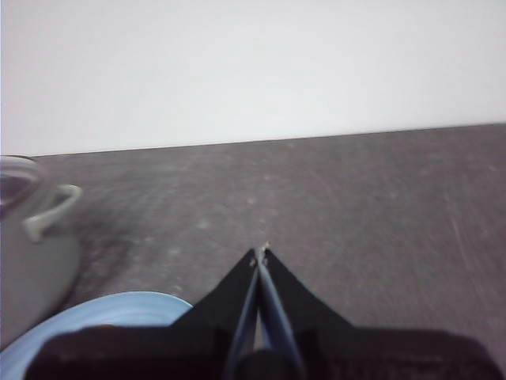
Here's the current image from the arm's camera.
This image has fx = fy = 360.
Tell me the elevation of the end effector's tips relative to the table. roughly 7.1 inches
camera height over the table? roughly 10.5 inches
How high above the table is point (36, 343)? roughly 0.8 inches
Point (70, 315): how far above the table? roughly 0.9 inches
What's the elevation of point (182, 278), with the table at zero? roughly 0.0 inches
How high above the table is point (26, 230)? roughly 4.4 inches
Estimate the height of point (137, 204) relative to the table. roughly 0.0 inches
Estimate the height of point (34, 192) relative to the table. roughly 5.2 inches
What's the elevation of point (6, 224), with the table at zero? roughly 4.9 inches
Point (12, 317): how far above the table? roughly 1.9 inches
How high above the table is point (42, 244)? roughly 3.5 inches
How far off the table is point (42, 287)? roughly 2.1 inches
